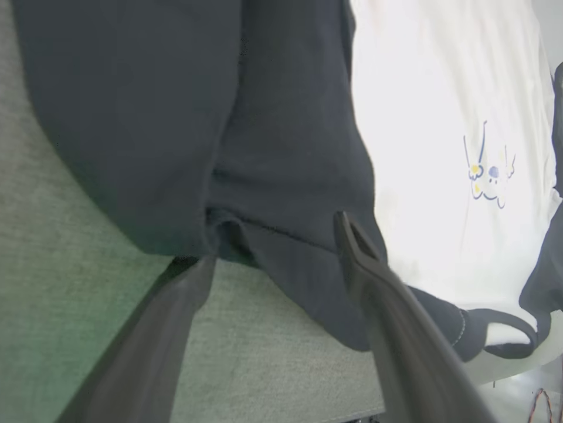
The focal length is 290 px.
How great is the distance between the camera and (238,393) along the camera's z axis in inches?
5.25

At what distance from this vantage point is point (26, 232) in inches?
3.17

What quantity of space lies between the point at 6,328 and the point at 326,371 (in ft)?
0.490

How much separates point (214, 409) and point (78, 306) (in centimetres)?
7.6

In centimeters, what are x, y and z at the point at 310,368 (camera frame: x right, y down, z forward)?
(1.5, 8.5, 15.9)

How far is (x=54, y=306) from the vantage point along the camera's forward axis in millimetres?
86

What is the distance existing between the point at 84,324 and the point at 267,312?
7.6 cm

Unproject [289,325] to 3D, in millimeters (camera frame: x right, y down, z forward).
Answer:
(4, 58, 148)

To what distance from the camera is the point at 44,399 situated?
0.282ft

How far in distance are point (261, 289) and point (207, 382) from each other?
0.045 meters

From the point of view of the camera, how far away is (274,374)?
5.71 inches

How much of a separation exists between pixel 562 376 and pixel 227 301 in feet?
8.546

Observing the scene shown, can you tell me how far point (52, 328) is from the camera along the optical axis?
87mm

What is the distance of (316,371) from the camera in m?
0.162

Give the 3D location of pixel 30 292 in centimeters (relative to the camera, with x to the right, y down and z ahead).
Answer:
(-7.6, 2.5, 8.2)

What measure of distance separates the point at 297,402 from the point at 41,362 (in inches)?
4.79

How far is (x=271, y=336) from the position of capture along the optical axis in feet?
0.466

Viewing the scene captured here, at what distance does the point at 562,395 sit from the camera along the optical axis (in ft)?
5.689
